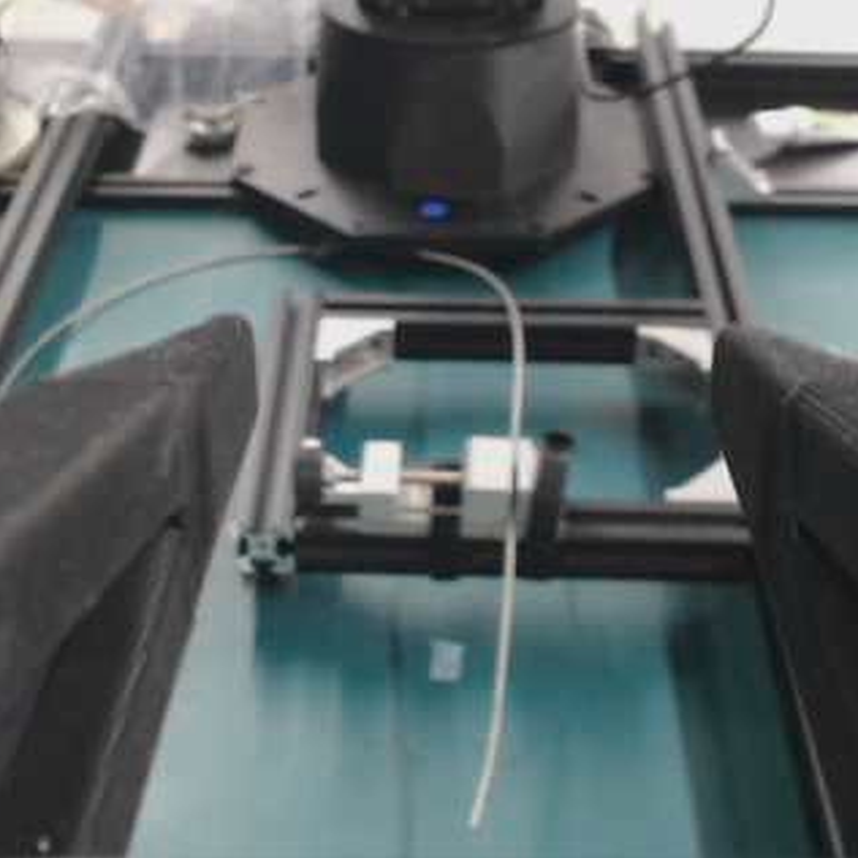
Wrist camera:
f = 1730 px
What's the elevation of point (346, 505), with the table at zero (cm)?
2.1
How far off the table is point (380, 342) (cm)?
3.0
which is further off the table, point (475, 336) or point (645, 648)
point (475, 336)
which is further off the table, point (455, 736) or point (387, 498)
point (387, 498)
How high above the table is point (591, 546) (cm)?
1.8
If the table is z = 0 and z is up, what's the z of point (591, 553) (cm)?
1.6
